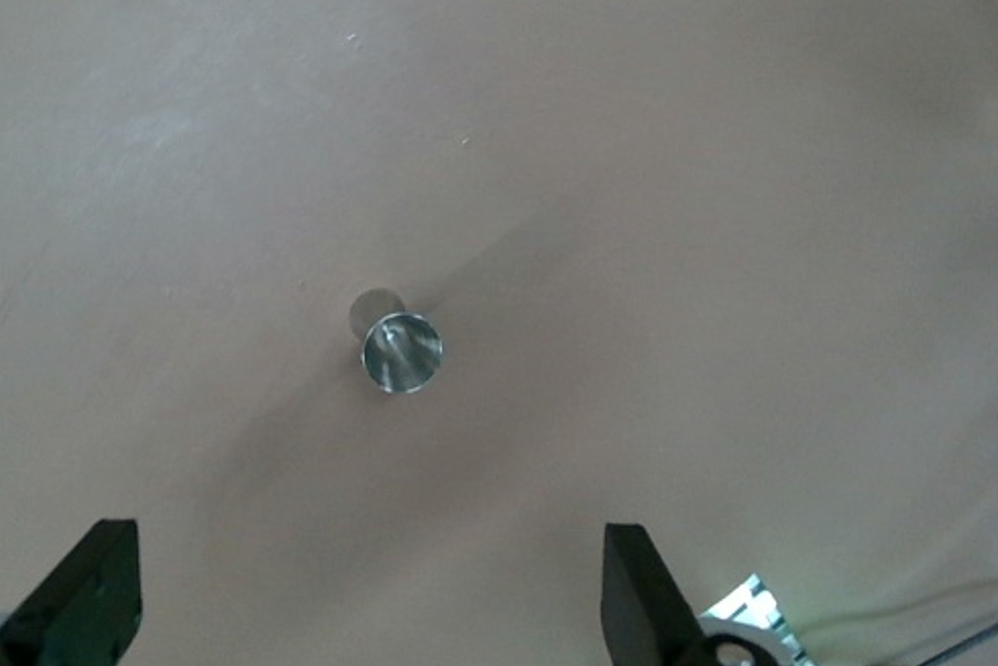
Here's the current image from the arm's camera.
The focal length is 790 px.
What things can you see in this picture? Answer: I can see a shiny metal cup-like object on a plain brownish-grey surface, two black gripper fingers, a black-and-white patterned piece and a dark cable.
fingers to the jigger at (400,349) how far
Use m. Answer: 0.312
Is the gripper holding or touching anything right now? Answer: No, nothing; it's open and empty.
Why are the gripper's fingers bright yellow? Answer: The gripper's fingers aren't yellow; they are black.
